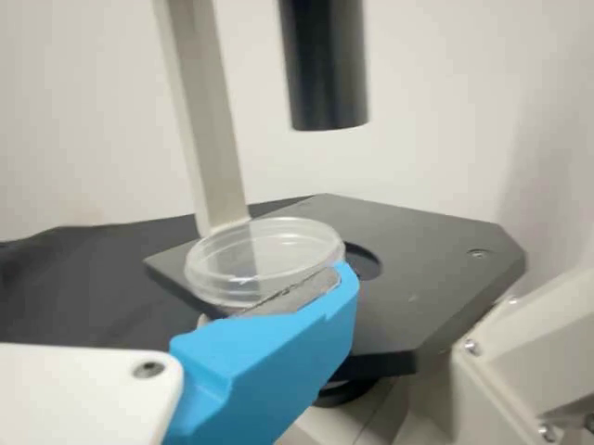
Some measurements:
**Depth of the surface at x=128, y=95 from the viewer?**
About 0.864 metres.

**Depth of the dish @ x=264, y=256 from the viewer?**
About 0.240 metres.

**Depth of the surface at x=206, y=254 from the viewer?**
About 0.242 metres.

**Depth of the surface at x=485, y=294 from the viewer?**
About 0.185 metres.

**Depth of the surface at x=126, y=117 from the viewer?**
About 0.880 metres.

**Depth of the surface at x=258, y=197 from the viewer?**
About 0.877 metres.

